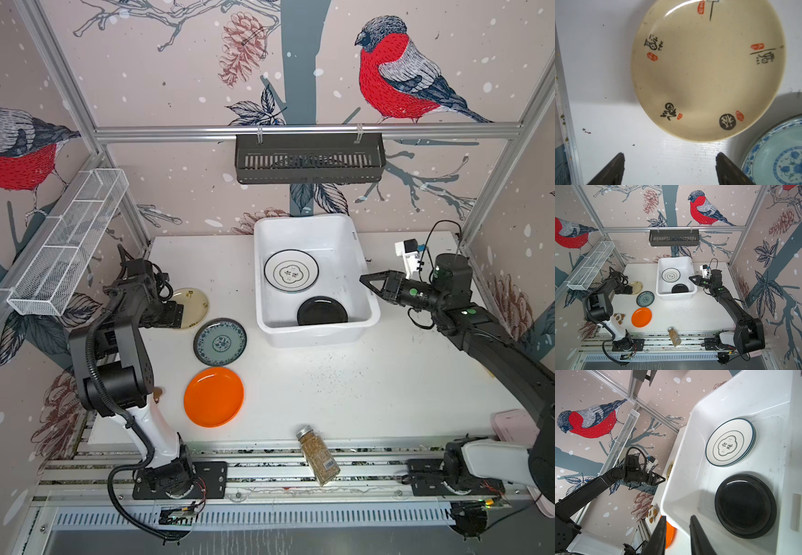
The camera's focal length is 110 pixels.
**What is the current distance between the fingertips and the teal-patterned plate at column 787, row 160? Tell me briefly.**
Something like 16 cm.

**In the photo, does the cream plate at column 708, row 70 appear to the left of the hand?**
No

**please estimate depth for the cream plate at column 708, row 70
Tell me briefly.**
13 cm.

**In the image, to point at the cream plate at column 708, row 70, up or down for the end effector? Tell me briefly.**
Up.

